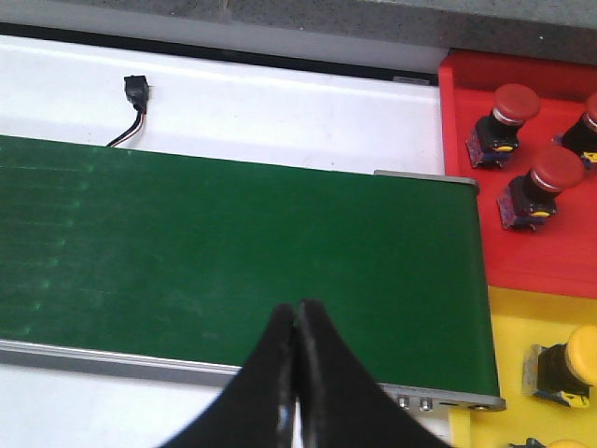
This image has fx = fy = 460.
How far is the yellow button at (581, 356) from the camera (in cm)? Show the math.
True size ≈ 3.1 cm
Endpoints: (581, 327), (581, 380)
Apparent size = 380 - 327 = 53 px
Depth = focal length · true size / apparent size = 460 · 3.1 / 53 = 26.9 cm
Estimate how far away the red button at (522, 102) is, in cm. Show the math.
True size ≈ 3.4 cm
Endpoints: (495, 102), (539, 102)
Apparent size = 539 - 495 = 44 px
Depth = focal length · true size / apparent size = 460 · 3.4 / 44 = 35.5 cm
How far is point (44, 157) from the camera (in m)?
0.34
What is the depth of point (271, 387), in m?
0.07
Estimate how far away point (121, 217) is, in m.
0.31
